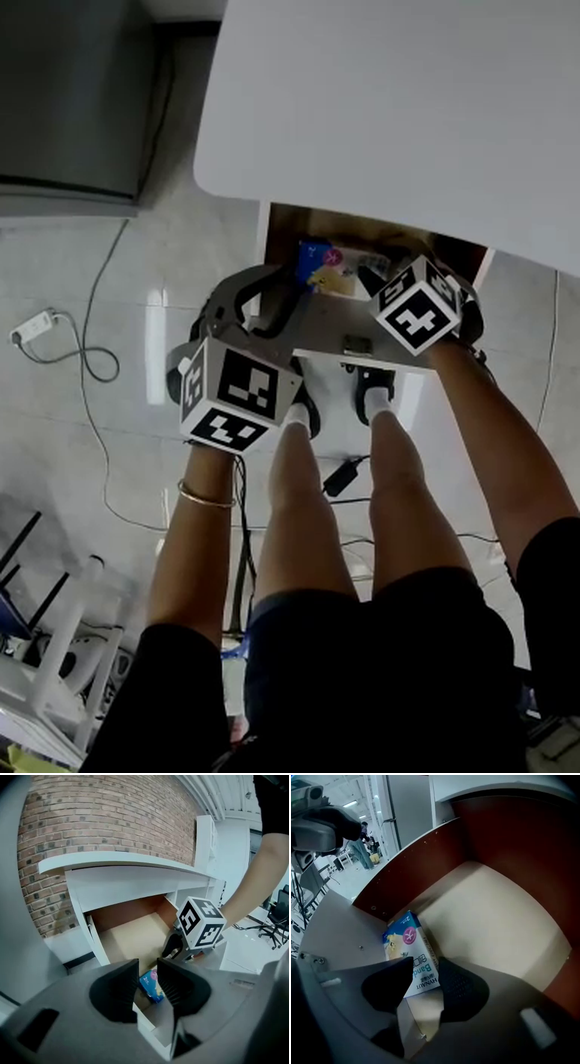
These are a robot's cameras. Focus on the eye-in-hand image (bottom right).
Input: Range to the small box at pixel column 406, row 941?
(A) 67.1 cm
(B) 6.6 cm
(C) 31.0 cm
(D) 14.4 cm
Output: (D)
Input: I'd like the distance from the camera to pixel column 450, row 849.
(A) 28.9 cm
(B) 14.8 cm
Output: (B)
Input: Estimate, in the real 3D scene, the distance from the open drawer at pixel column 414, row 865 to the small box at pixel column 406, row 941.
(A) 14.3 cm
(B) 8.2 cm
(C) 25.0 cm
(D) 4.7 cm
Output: (A)
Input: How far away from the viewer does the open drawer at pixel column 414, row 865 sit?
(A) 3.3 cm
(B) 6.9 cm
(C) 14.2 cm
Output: (C)
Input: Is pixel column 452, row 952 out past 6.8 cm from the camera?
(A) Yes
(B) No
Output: (A)
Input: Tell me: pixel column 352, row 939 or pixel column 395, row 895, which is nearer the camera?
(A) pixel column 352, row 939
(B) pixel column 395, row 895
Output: (A)
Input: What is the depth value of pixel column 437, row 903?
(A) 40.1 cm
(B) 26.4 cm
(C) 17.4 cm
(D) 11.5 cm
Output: (C)
